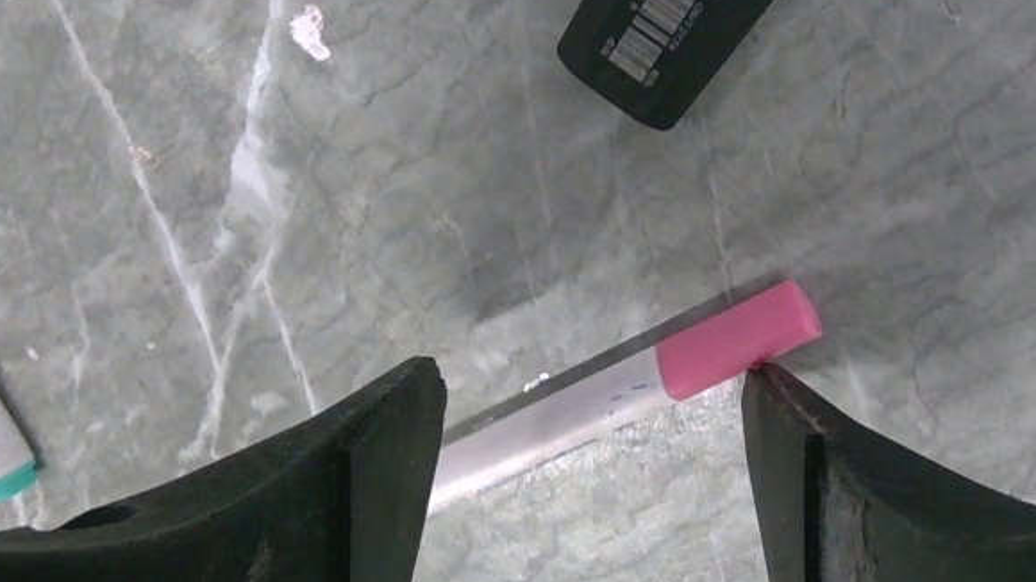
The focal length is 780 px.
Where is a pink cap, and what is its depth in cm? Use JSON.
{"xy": [761, 325], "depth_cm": 14.5}
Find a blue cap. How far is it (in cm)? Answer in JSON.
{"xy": [4, 486], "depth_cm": 19.5}
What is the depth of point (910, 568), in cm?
6.6
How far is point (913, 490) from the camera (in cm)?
8.2
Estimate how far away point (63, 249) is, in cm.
17.4
